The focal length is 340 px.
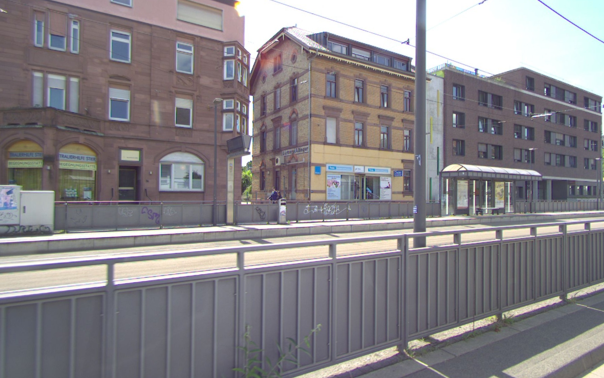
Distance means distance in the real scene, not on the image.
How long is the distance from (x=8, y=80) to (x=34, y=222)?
12.5 m

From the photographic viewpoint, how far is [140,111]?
68.2 ft

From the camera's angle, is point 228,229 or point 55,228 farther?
point 228,229

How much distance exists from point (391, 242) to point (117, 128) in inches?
695

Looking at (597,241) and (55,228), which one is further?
(55,228)

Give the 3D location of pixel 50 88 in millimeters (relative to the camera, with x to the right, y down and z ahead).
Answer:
(-14040, -5392, 18909)

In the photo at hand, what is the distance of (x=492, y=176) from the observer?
75.3ft

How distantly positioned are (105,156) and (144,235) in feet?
41.0

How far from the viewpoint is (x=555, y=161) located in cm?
4885

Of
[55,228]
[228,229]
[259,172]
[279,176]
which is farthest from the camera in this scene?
[259,172]

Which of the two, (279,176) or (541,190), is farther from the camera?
(541,190)

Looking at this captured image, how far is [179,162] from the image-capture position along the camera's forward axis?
2736 centimetres

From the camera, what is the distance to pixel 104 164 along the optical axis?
1979 centimetres

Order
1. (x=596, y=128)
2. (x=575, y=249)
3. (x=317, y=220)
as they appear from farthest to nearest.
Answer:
1. (x=596, y=128)
2. (x=317, y=220)
3. (x=575, y=249)

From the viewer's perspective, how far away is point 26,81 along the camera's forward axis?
18.0m

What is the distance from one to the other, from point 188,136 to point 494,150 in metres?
36.5

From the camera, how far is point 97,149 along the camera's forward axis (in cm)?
1958

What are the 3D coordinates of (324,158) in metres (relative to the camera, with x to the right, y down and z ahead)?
(1.88, -2.42, 27.80)

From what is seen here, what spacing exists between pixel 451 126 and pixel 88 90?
108 feet

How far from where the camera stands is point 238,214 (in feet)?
45.7

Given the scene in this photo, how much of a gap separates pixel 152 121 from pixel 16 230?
45.0 ft

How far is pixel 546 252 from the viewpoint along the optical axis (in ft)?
13.6

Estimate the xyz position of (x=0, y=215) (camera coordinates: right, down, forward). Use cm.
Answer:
(-867, 72, 981)
